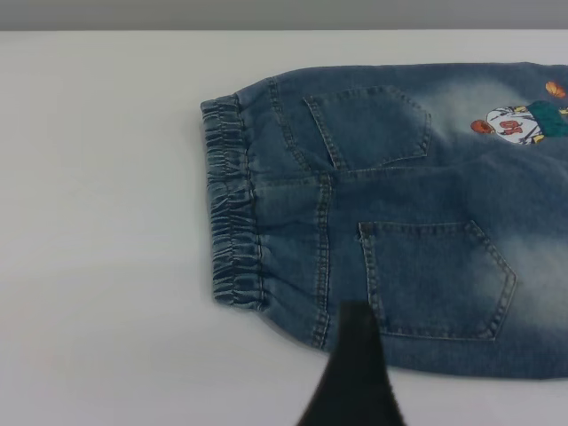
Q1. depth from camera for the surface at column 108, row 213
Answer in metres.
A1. The surface at column 108, row 213 sits about 0.517 m away.

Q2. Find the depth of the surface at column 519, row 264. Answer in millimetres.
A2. Roughly 490 mm from the viewpoint.

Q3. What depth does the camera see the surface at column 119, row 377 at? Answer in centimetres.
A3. 42.6 cm.

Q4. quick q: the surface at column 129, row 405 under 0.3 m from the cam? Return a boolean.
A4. false

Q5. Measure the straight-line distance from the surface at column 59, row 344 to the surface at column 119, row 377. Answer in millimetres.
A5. 57 mm or so.

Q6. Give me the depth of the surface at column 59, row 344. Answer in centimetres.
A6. Roughly 43.7 cm from the viewpoint.

